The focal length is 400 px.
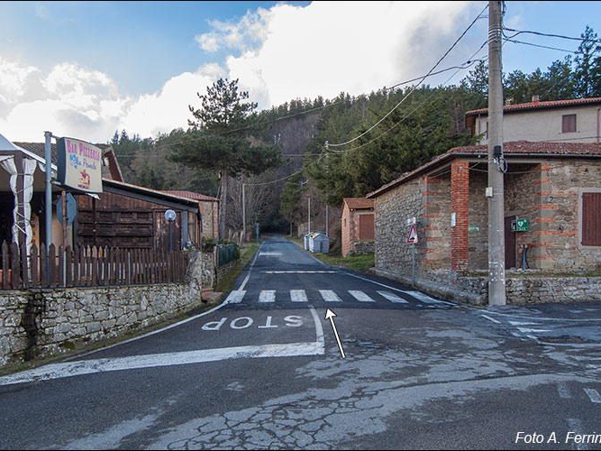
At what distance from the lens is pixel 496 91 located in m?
9.18

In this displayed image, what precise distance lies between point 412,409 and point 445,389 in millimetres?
790

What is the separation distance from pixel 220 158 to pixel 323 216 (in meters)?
29.8

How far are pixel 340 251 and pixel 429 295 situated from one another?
25.8 m

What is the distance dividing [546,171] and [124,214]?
581 inches

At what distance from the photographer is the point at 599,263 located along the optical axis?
11737 mm

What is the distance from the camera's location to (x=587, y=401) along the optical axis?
3.79 meters

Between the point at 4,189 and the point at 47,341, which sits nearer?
the point at 47,341

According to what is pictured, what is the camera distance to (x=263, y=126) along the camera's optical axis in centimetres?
3213

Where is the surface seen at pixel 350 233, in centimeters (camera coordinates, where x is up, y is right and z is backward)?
(-64, 418, -3303)

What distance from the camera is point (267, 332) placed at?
787 centimetres

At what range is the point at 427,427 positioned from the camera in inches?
139

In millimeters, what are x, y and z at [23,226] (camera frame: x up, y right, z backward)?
(-27, -5529, -7803)

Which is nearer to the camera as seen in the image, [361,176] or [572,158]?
[572,158]

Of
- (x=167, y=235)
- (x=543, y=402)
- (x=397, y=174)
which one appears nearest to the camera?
(x=543, y=402)

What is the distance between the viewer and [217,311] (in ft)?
35.0

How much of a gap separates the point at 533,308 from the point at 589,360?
4244 mm

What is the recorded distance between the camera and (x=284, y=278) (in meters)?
18.7

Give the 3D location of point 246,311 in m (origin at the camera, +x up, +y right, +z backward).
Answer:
(-2.26, -1.43, -10.40)

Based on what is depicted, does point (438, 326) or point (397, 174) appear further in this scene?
point (397, 174)

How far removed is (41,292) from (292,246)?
44025mm

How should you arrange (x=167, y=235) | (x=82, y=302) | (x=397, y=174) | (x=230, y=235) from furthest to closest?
(x=230, y=235)
(x=397, y=174)
(x=167, y=235)
(x=82, y=302)

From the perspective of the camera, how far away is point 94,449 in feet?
10.9
